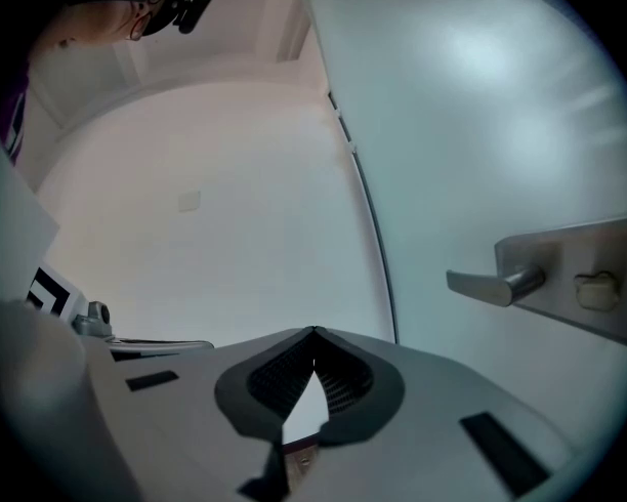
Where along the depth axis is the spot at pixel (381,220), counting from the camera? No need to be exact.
0.76 m
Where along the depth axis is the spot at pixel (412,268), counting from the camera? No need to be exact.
0.63 m
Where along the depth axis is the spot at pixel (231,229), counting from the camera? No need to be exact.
0.61 m
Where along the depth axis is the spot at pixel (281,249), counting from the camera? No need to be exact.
0.68 m
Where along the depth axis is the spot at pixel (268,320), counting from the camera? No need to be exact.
0.61 m
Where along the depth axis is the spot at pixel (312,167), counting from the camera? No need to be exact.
0.80 m
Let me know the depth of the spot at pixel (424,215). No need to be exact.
0.53 m
